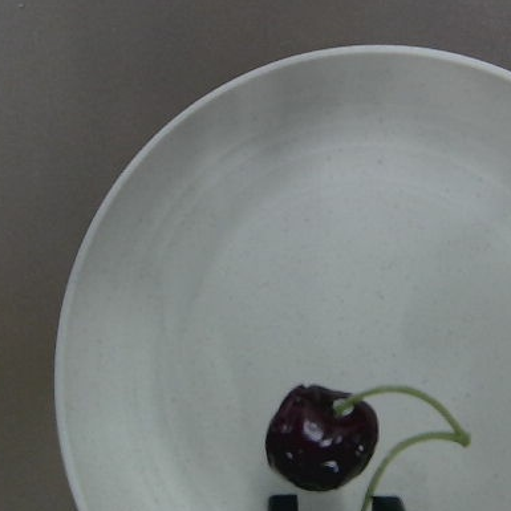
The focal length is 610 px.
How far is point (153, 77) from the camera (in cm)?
25.1
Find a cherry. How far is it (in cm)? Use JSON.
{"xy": [320, 446], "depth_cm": 16.1}
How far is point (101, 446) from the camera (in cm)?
20.4
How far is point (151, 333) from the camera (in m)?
0.219
